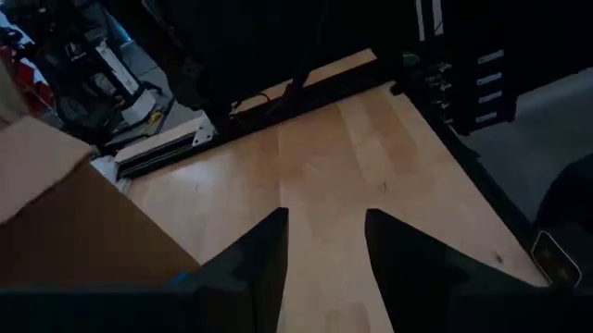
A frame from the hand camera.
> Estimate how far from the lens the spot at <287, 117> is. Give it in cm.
63.1 centimetres
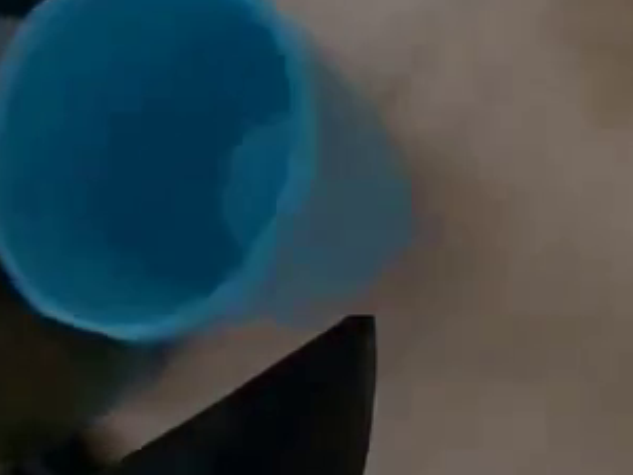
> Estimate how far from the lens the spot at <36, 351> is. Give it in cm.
19.3 centimetres
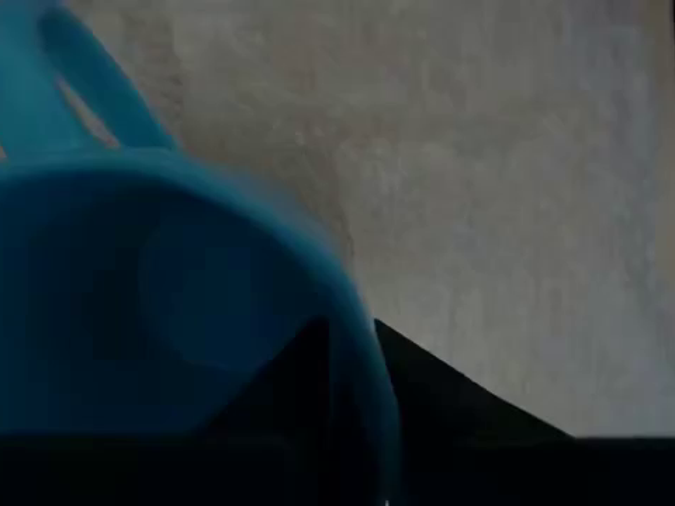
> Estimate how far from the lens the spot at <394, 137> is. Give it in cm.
15.8 centimetres
